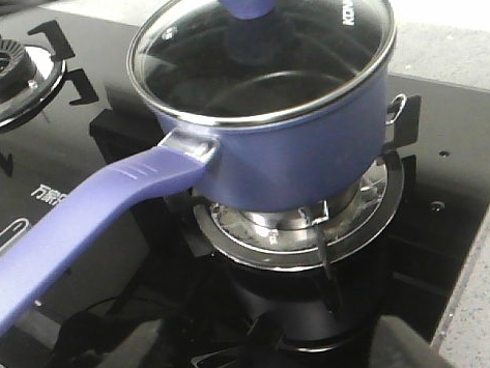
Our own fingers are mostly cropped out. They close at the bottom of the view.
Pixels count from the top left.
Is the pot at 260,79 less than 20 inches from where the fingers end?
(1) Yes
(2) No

1

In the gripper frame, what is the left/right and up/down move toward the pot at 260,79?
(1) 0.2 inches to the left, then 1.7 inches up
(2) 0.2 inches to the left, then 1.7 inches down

1

